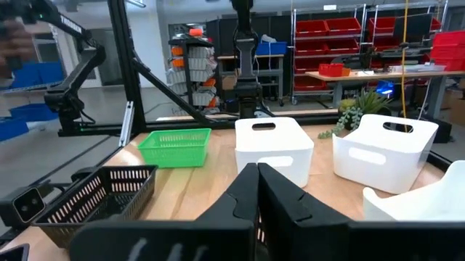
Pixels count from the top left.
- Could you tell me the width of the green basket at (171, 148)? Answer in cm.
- About 14.3 centimetres.
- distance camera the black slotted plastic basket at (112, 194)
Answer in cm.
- About 41.7 centimetres.
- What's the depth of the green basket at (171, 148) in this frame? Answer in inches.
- About 19.2 inches.
